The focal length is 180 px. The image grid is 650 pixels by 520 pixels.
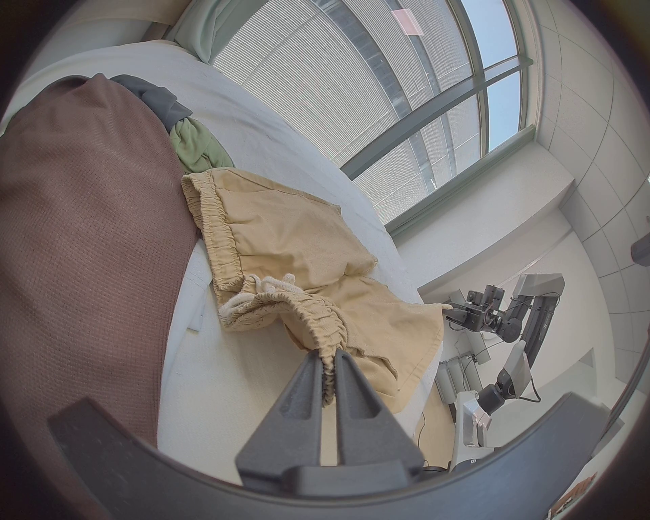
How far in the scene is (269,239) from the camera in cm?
19.2

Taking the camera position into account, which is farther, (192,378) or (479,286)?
(479,286)

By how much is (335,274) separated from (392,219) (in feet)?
6.63

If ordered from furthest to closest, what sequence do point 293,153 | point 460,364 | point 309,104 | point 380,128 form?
point 460,364 > point 380,128 > point 309,104 > point 293,153

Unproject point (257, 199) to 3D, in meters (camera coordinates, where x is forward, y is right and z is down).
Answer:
(0.239, -0.098, -0.089)

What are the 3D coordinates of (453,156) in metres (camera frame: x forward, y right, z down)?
(1.480, 1.421, -1.158)

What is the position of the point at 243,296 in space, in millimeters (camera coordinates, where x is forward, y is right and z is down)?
(123, -61, 27)

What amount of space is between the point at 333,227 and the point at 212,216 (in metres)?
0.27

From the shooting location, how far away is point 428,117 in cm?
101.5

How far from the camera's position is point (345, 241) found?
38.5cm

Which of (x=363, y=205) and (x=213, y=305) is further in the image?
(x=363, y=205)

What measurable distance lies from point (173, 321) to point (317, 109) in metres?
1.35

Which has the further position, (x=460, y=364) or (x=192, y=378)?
(x=460, y=364)

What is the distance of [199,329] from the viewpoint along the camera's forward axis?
4.81 inches

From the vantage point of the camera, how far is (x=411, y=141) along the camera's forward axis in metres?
1.26

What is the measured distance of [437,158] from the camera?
1466mm

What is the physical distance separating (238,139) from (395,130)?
140.3 centimetres

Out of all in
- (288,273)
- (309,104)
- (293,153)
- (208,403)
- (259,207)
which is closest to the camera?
(208,403)

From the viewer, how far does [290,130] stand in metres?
0.68

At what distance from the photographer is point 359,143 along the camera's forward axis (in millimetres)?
1231

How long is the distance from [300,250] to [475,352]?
9.044 ft

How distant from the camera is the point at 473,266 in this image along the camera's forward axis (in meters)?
1.99

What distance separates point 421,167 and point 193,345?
6.756 ft
